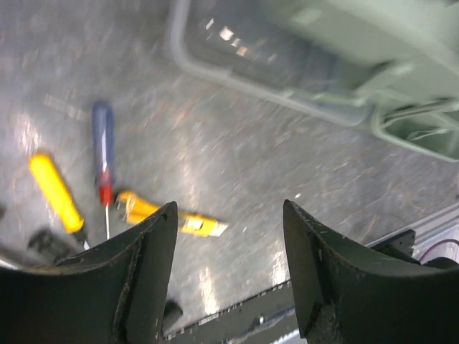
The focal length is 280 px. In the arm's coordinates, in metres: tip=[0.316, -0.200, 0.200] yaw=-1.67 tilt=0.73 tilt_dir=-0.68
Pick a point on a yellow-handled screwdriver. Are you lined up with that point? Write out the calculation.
Yellow-handled screwdriver: pixel (44, 170)
Spot straight below the gripper: (156, 148)
Offset right in the picture ~ -0.109 m
Offset up in the picture ~ -0.010 m
Picture right, in the arm's axes = (cos(yaw), sin(yaw)) = (cos(-1.67), sin(-1.67)) = (-0.099, -0.995)
Picture up, in the arm's axes = (-sin(yaw), cos(yaw)) = (0.995, -0.099)
Move = offset right * picture right + offset up * picture up = -0.109 * (-0.099, -0.995) + (-0.010) * (0.995, -0.099) = (0.001, 0.109) m
Goal = tip + move = (0.316, -0.200) + (0.001, 0.109) = (0.317, -0.091) m
Length of the move = sqrt(0.001**2 + 0.109**2) = 0.109 m
Lined up (within 0.02 m)? 0.109 >= 0.02, so no
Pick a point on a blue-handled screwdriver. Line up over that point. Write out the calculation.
Blue-handled screwdriver: pixel (102, 112)
Spot straight below the gripper: (156, 148)
Offset right in the picture ~ -0.051 m
Offset up in the picture ~ 0.041 m
Picture right, in the arm's axes = (cos(yaw), sin(yaw)) = (cos(-1.67), sin(-1.67)) = (-0.099, -0.995)
Picture up, in the arm's axes = (-sin(yaw), cos(yaw)) = (0.995, -0.099)
Move = offset right * picture right + offset up * picture up = -0.051 * (-0.099, -0.995) + 0.041 * (0.995, -0.099) = (0.046, 0.047) m
Goal = tip + move = (0.316, -0.200) + (0.046, 0.047) = (0.362, -0.153) m
Length of the move = sqrt(0.046**2 + 0.047**2) = 0.066 m
Lined up already (within 0.02 m)? 0.066 >= 0.02, so no
